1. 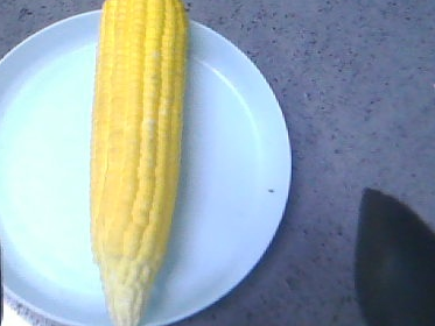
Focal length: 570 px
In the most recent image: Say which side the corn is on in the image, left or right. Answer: left
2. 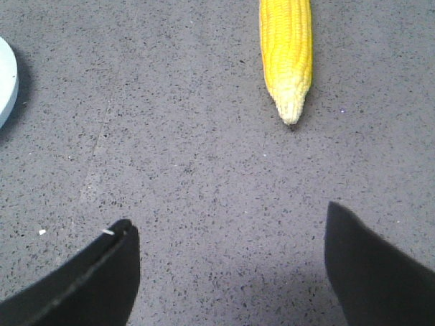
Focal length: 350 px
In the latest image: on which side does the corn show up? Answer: right
